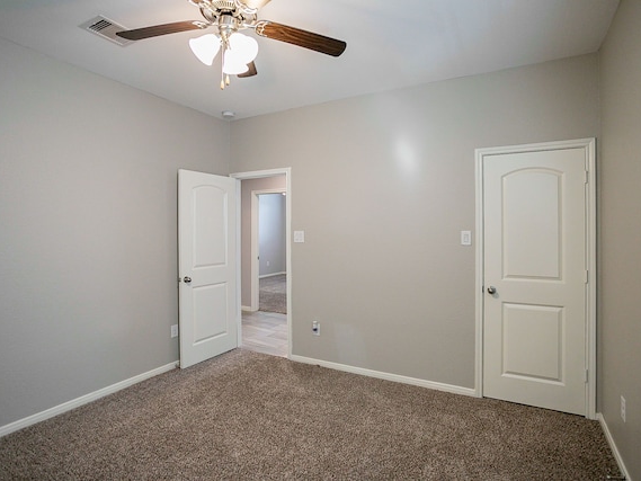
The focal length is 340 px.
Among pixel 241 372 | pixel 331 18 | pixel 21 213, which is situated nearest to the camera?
pixel 331 18

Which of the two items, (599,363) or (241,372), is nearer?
(599,363)

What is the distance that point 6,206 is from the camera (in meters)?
2.34

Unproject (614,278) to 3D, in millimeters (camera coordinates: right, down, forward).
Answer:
(1808, 235, 2047)

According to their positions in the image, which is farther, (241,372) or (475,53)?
(241,372)

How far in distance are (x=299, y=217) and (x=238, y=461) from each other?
221cm

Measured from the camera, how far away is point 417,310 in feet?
9.80

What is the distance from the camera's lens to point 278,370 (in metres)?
3.39

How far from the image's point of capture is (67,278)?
2.65m

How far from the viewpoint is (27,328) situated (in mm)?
2441

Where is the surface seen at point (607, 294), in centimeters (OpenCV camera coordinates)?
(190, 36, 221)

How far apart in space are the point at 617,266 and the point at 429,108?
1.79 meters

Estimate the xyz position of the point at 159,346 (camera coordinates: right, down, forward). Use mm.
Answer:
(-1551, 1023, 3335)

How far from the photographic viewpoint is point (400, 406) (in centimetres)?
264

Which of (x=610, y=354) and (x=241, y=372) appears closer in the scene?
(x=610, y=354)

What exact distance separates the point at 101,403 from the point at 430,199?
10.3ft

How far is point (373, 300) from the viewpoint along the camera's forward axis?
10.5ft

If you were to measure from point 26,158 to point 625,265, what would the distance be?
3.85 metres

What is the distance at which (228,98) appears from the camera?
3.33 metres

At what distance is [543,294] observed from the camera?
254cm

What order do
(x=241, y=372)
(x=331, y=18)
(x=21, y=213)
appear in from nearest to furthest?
(x=331, y=18), (x=21, y=213), (x=241, y=372)

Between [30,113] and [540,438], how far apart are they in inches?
162

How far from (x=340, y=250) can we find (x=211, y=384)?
1.70 metres
